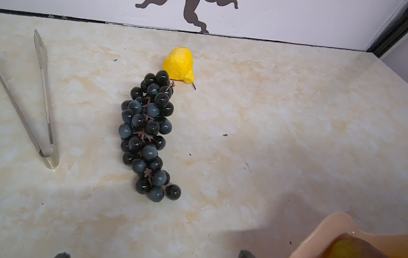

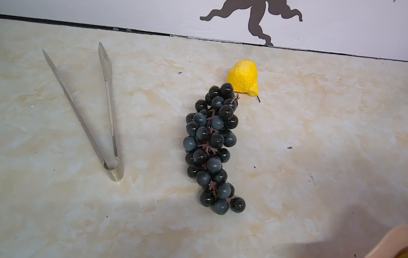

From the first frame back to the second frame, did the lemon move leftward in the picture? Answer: no
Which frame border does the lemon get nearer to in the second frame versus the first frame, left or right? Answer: right
